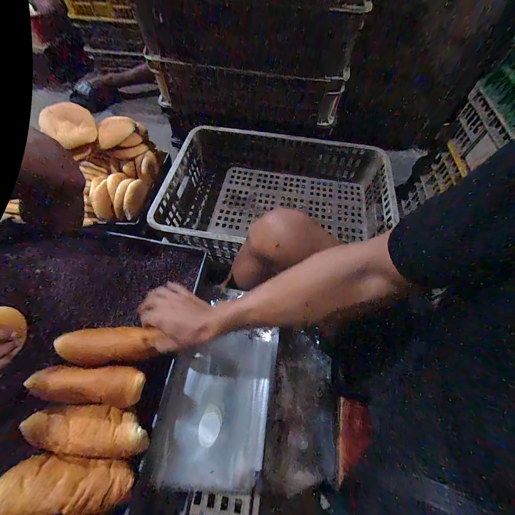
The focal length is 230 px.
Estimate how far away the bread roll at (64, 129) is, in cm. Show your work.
Opposite edges: (38, 125), (96, 125)
Real span: about 17.4 cm
Span in the image = 96 - 38 = 58 px
Distance = focal length * real span / span in the image = 230 * 17.4 / 58 = 69.0 cm
